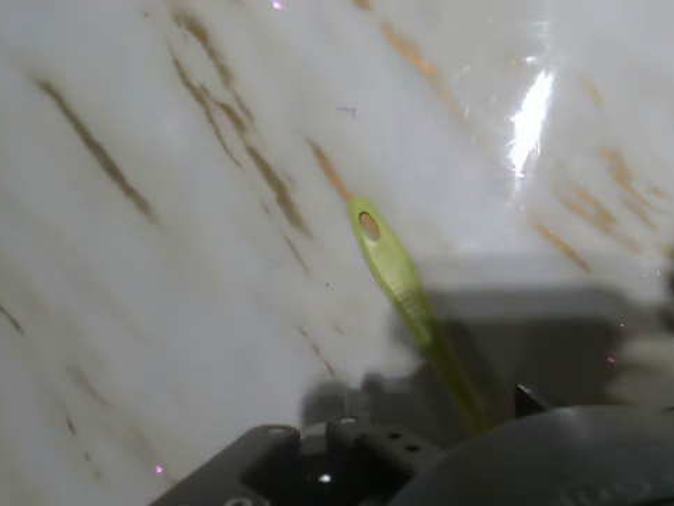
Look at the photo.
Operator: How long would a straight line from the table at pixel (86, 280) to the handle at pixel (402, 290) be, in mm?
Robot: 154 millimeters
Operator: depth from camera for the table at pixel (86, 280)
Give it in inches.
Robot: 12.2 inches
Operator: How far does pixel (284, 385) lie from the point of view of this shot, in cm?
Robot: 29.4 centimeters
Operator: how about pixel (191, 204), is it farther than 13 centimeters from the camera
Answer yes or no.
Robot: yes
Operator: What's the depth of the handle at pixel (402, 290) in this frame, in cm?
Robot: 28.0 centimeters
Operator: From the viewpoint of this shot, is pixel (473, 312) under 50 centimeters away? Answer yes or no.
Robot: yes
